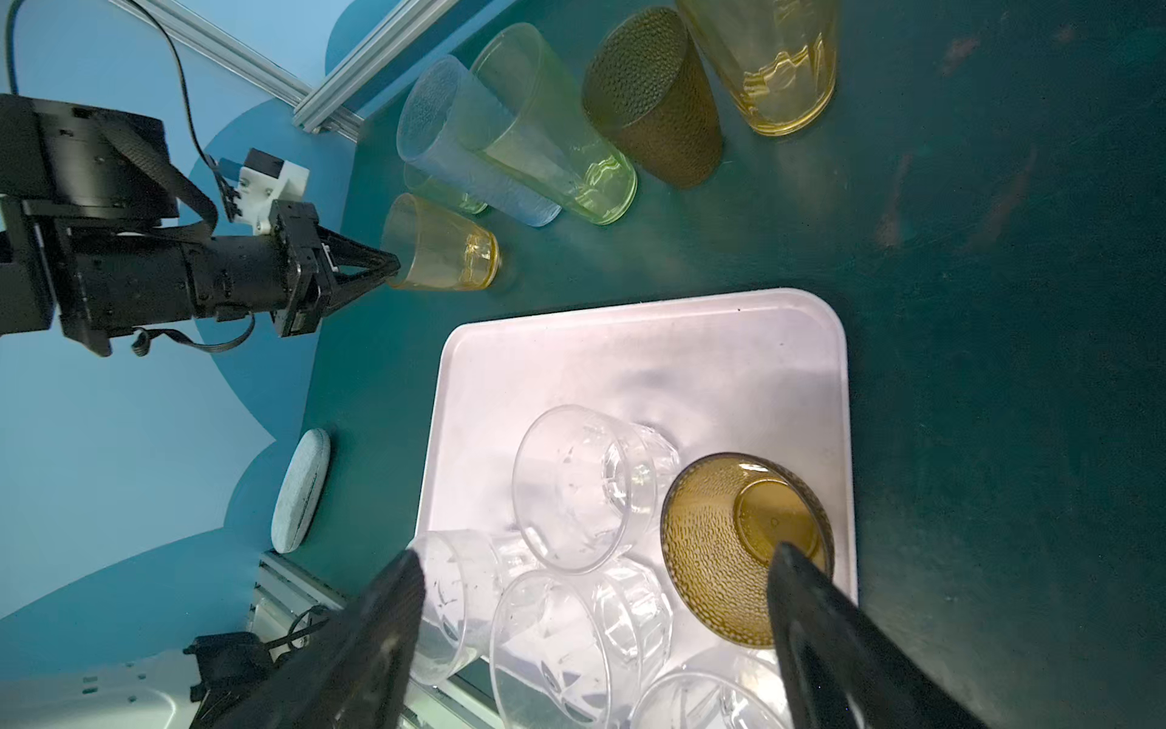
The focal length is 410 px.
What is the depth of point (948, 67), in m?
0.239
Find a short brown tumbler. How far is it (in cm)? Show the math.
Location: (650, 107)
Opposite edges: (601, 133), (706, 78)
Apparent span = √((706 - 601)² + (133 - 78)²) = 119 px
Physical span ≈ 7.0 cm
Distance from the camera = focal length · physical span / apparent span = 410 · 7.0 / 119 = 24.1 cm
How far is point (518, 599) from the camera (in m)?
0.237
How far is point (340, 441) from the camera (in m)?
0.580
